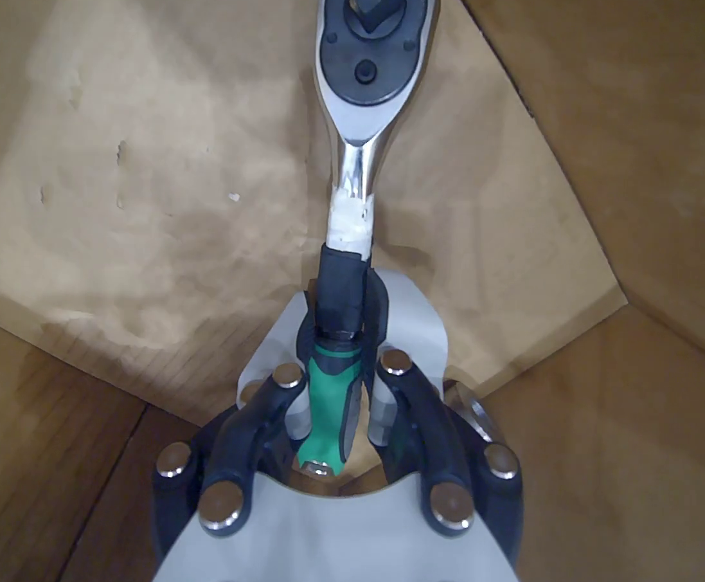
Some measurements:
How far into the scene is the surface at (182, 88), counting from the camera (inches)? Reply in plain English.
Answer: The surface at (182, 88) has a depth from the camera of 4 in.
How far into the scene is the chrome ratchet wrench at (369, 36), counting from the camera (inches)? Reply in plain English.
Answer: The chrome ratchet wrench at (369, 36) has a depth from the camera of 3 in.
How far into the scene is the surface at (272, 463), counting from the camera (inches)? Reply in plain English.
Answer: The surface at (272, 463) has a depth from the camera of 3 in.
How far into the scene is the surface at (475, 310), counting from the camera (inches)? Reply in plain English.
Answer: The surface at (475, 310) has a depth from the camera of 6 in.
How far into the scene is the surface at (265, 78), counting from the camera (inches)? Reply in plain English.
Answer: The surface at (265, 78) has a depth from the camera of 4 in.
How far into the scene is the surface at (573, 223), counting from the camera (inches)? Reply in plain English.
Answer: The surface at (573, 223) has a depth from the camera of 6 in.
